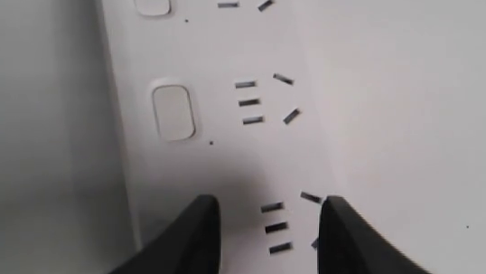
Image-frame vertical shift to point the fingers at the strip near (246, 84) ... up
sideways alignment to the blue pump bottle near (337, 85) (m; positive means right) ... Not visible.
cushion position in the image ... Cushion not found.
